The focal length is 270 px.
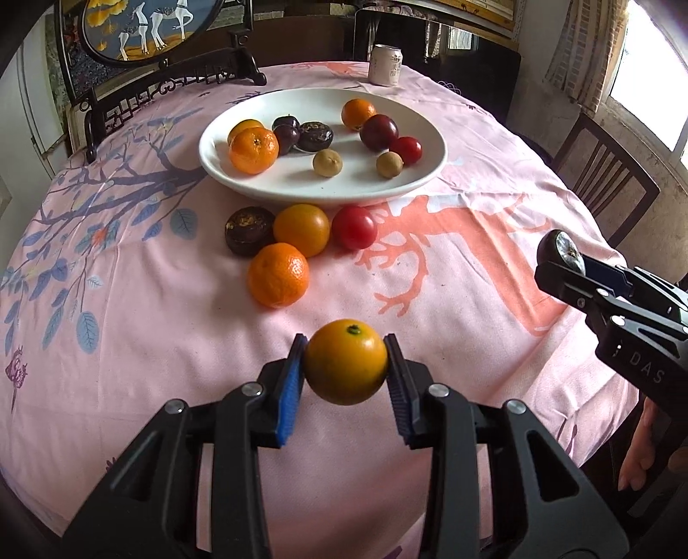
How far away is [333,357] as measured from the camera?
9.3 centimetres

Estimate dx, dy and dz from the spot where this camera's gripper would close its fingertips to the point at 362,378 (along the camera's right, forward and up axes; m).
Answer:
(0.007, -0.039, -0.004)

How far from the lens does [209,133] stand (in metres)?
0.223

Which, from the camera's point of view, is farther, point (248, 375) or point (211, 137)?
point (211, 137)

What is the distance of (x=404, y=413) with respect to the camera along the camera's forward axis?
0.071 m

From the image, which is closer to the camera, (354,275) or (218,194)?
(354,275)

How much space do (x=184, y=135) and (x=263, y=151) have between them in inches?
7.53

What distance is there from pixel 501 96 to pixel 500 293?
5.097 ft

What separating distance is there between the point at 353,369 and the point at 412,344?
73mm

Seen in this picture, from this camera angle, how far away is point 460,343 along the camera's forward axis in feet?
0.509

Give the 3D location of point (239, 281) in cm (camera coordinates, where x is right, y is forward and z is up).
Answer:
(-7.0, 16.8, -0.6)

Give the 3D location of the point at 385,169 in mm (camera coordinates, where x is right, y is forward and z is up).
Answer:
(37, 221, 92)

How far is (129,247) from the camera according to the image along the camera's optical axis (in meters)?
0.175

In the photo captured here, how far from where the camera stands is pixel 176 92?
41.3 centimetres

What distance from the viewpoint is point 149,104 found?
0.381m

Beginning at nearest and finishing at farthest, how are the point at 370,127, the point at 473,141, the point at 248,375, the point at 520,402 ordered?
the point at 520,402 < the point at 248,375 < the point at 370,127 < the point at 473,141

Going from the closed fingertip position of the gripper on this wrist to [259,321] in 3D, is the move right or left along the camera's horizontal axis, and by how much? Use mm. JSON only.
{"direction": "left", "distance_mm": 51}

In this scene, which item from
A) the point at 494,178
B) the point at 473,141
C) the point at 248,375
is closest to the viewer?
the point at 248,375

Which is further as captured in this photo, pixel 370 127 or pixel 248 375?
pixel 370 127

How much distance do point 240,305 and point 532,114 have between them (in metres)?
1.713

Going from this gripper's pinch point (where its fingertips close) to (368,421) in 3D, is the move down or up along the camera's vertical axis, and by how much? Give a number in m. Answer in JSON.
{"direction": "down", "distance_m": 0.045}

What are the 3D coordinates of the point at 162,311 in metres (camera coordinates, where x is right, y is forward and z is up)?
(-0.125, 0.150, -0.027)

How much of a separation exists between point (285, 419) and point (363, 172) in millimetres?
219

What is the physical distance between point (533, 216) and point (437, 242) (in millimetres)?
143

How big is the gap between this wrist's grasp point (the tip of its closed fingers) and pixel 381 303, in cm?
4.7

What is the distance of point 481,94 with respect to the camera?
120.8 cm

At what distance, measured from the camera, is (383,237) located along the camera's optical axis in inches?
7.90
